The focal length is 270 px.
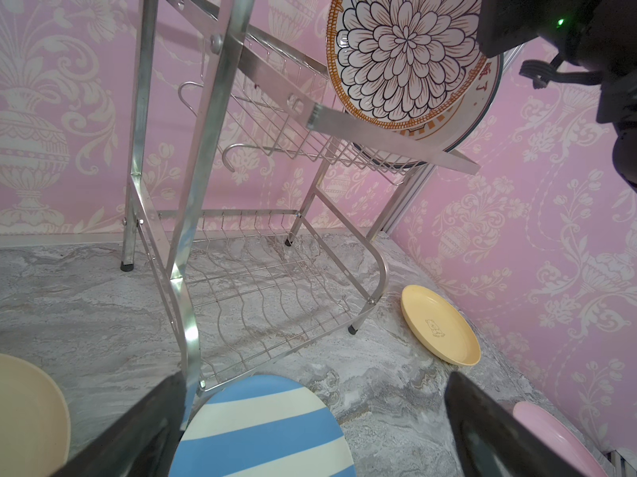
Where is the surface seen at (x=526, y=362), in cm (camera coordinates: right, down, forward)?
(54.5, 30.3, 71.1)

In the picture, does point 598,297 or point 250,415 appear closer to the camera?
point 250,415

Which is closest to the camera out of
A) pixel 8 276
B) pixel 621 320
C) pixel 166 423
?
pixel 166 423

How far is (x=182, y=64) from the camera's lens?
35.2 cm

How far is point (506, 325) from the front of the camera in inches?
29.23

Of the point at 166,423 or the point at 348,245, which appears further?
the point at 348,245

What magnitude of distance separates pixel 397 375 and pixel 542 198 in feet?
1.856

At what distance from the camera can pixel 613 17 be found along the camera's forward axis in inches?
6.10

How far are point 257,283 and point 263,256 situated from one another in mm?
75

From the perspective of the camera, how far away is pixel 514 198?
0.716 metres

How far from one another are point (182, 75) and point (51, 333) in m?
0.332

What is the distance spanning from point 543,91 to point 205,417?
0.934 metres

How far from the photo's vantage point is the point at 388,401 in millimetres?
430

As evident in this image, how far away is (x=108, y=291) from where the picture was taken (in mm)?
354

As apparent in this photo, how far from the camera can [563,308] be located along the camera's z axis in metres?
0.657

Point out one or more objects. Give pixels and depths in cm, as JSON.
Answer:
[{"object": "silver dish rack", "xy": [192, 231], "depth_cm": 21.1}, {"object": "sunburst plate", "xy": [484, 92], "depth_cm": 30.7}, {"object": "black-white petal-patterned plate", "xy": [403, 62], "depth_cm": 32.0}, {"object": "striped plate", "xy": [263, 429], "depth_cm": 31.6}]

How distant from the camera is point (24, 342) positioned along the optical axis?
0.275m

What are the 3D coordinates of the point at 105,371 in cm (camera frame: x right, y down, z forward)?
(-23.2, 13.5, 29.0)
